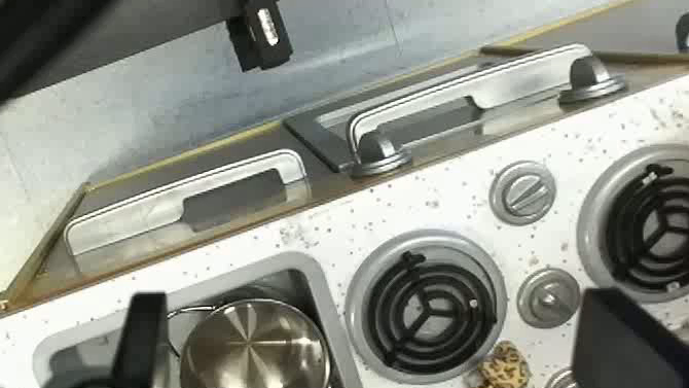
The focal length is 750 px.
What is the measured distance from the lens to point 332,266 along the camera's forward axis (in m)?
0.627

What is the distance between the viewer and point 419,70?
4.097ft

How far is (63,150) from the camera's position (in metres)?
1.137

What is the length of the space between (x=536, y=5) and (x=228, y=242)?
837 millimetres

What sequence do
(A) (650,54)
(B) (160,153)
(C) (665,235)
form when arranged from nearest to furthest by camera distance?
(C) (665,235), (A) (650,54), (B) (160,153)

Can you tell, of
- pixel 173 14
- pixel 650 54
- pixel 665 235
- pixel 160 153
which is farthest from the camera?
pixel 160 153

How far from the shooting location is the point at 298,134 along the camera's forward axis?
37.06 inches

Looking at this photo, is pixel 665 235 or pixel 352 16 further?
pixel 352 16

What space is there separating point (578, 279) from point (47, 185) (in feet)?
2.704

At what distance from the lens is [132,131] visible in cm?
115.6

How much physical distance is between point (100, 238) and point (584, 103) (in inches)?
17.97

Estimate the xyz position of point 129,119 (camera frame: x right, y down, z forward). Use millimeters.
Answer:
(-336, -116, 1150)

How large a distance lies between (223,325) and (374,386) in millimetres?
141

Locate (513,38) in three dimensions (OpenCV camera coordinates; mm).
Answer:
(258, -240, 1234)

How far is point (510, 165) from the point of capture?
639mm

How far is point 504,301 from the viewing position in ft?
2.148

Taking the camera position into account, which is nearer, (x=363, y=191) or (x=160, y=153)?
(x=363, y=191)

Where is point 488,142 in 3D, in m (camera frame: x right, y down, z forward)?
(0.118, -0.042, 0.650)

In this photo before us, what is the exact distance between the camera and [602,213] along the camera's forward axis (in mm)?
655

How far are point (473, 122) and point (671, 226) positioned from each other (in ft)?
0.623

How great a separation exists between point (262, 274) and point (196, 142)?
61.6 cm

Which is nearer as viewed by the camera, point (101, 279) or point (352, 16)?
point (101, 279)

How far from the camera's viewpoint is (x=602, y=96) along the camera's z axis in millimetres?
680
